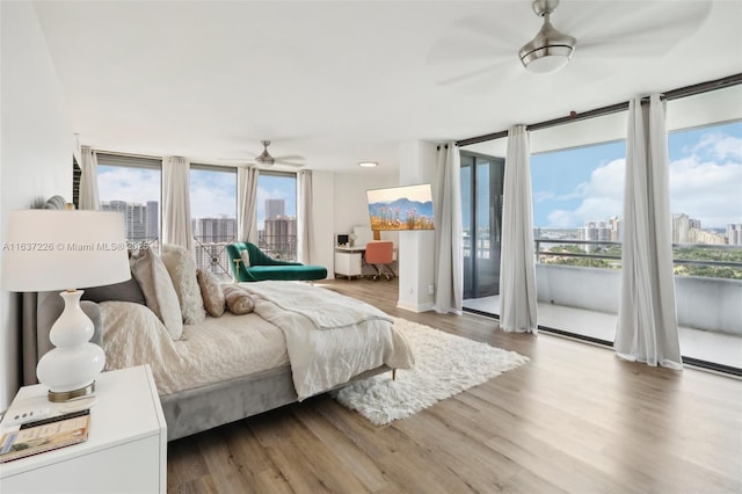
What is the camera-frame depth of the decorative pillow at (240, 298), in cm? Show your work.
Edges: (224, 299), (253, 300)
Actual size across the view ≈ 21.6 cm
Apparent size = sqrt((253 - 224)^2 + (300 - 299)^2) = 29 px
Focal length ≈ 370 px
Depth = focal length * actual size / apparent size = 370 * 21.6 / 29 = 275.6 cm
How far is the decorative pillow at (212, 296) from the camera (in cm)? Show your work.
Edges: (205, 269), (217, 317)
Actual size across the view ≈ 35.8 cm
Apparent size = sqrt((217 - 205)^2 + (317 - 269)^2) = 49 px
Depth = focal length * actual size / apparent size = 370 * 35.8 / 49 = 270.3 cm
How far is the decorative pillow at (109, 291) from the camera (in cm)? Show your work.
Edges: (81, 297), (145, 299)
Actual size across the view ≈ 36.1 cm
Apparent size = sqrt((145 - 81)^2 + (299 - 297)^2) = 64 px
Depth = focal length * actual size / apparent size = 370 * 36.1 / 64 = 208.7 cm
